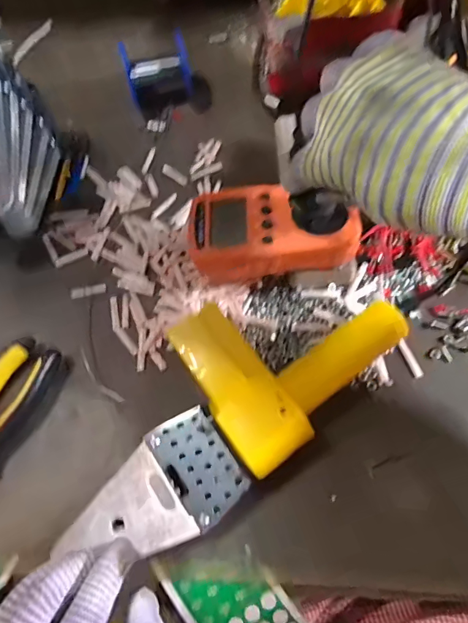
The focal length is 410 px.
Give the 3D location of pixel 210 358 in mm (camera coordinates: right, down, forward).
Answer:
(-16, 32, 282)

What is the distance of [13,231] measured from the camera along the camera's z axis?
390mm

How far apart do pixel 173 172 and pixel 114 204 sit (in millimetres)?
68

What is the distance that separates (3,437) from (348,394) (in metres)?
0.26

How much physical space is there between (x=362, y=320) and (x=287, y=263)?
7.2cm

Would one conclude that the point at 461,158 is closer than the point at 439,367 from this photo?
Yes

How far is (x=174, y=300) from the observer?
35.7cm

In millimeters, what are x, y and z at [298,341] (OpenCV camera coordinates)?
(52, 24, 335)

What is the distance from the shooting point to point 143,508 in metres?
0.27

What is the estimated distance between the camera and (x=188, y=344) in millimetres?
286

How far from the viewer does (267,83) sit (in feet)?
1.54

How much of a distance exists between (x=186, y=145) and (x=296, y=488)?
34.7cm

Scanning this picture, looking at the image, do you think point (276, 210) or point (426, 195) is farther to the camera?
point (276, 210)

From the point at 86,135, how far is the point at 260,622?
0.47 m

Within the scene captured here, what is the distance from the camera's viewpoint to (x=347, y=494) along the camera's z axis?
291mm

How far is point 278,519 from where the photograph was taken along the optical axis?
285mm

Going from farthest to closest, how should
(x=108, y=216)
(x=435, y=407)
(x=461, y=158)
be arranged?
(x=108, y=216) > (x=435, y=407) > (x=461, y=158)

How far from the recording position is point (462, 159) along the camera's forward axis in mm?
185

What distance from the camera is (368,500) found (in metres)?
0.29

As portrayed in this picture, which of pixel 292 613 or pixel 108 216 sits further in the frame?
pixel 108 216

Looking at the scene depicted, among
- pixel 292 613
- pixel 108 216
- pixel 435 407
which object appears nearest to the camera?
pixel 292 613

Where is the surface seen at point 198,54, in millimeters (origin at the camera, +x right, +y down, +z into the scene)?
(-43, -317, 511)

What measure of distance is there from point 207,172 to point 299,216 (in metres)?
0.16
